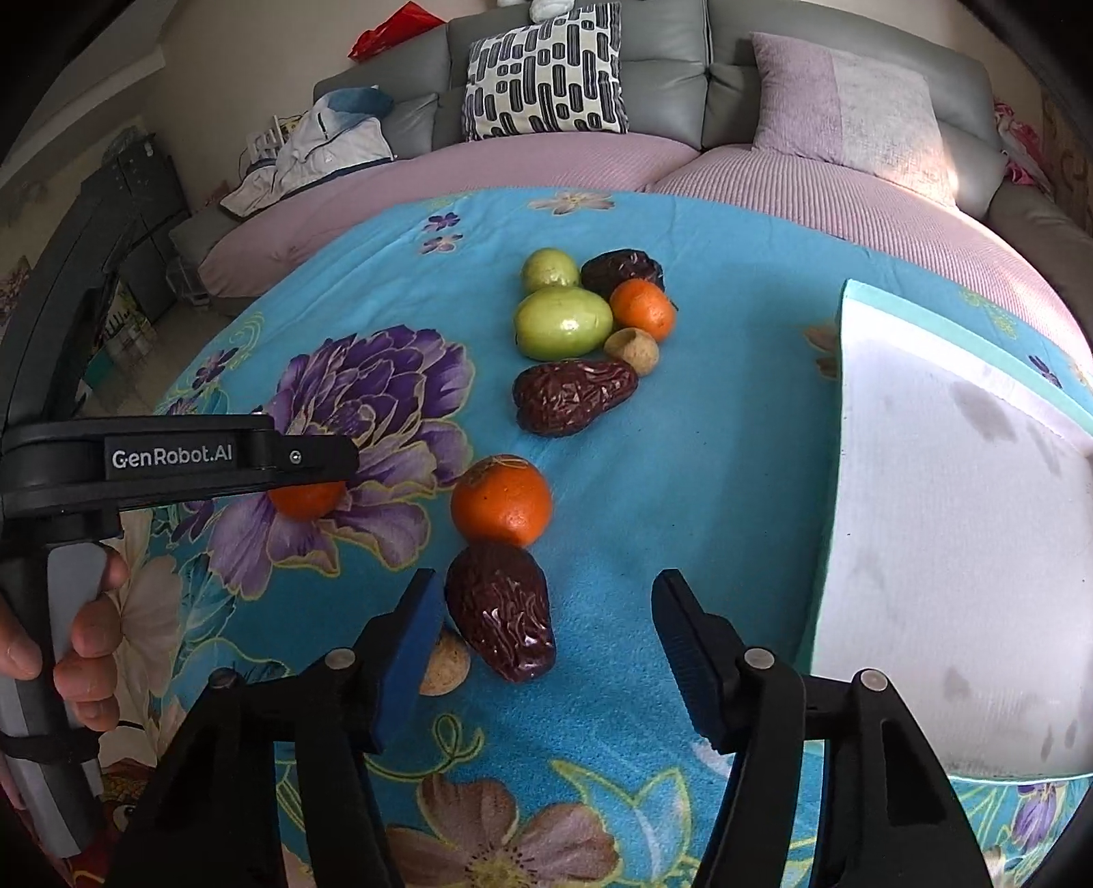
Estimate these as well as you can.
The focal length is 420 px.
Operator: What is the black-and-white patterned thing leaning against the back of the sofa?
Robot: A cushion
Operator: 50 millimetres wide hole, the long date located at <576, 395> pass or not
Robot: yep
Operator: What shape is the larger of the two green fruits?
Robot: It is a smooth oval, a bit like an egg lying on its side.
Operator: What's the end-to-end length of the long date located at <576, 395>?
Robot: 53 millimetres
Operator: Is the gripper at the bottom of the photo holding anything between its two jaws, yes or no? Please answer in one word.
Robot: No
